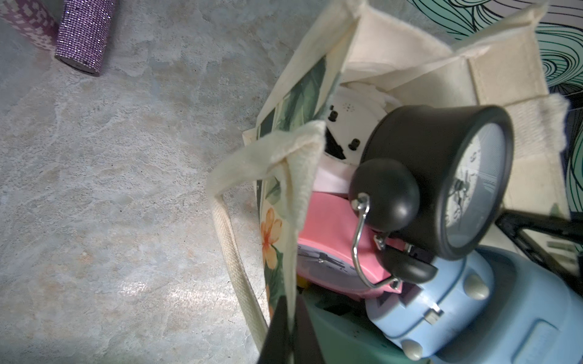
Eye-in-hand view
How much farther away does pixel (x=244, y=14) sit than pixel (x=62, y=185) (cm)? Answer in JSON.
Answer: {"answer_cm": 7.3}
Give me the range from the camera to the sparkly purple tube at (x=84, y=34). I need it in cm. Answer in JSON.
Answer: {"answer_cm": 22.5}
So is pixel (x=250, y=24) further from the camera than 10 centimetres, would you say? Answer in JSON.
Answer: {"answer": true}
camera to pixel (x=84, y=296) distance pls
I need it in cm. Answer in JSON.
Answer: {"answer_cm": 24.8}
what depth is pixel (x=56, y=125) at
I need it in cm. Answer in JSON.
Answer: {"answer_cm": 24.0}
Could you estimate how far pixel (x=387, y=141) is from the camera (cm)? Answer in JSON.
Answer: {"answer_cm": 11.5}
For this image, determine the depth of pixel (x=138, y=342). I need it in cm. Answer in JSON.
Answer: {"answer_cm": 26.7}
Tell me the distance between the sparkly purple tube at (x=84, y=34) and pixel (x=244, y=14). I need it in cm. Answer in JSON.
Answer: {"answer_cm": 20.2}
